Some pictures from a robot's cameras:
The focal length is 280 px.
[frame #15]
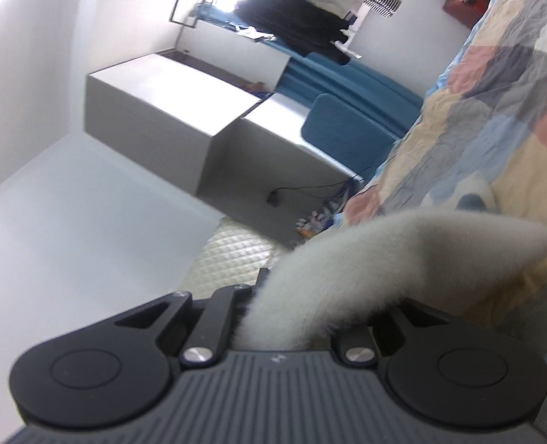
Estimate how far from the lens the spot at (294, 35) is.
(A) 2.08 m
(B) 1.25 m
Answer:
B
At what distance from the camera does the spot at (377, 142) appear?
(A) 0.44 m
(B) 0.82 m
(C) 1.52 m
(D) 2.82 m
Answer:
C
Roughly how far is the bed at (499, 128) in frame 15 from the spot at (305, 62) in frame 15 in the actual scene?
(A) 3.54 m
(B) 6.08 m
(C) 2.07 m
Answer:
C
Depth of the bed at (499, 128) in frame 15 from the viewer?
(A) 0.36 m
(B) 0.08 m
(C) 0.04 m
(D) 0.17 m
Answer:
A
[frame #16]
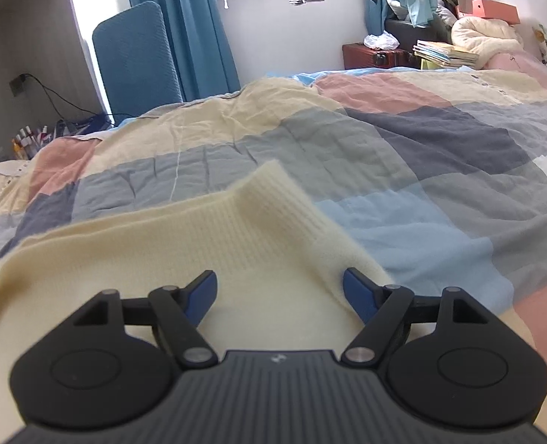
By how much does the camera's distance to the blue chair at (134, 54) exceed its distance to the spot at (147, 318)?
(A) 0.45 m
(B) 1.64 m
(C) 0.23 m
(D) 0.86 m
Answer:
D
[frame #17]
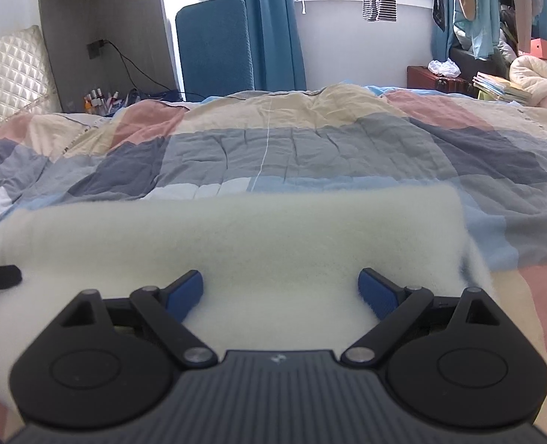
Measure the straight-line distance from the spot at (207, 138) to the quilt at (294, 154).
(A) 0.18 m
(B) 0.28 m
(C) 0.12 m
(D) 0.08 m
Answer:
A
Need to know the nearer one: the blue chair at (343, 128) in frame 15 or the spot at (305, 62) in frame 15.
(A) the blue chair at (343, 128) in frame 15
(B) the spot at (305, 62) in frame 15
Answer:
A
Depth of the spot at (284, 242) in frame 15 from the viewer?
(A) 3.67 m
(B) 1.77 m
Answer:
B
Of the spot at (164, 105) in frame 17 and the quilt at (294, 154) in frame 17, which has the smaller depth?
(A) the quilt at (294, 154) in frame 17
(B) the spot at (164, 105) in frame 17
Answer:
A
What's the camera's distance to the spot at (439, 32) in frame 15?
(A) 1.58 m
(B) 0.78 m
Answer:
A
